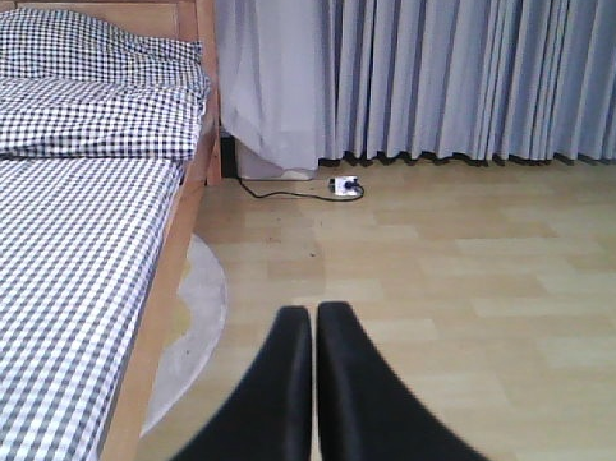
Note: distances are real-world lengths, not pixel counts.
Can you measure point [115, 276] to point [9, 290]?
About 5.8 inches.
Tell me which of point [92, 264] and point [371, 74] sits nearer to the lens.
That's point [92, 264].
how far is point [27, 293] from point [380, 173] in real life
About 76.1 inches.
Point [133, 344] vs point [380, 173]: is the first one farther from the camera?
no
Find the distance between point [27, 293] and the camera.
The camera is 36.6 inches from point [27, 293].
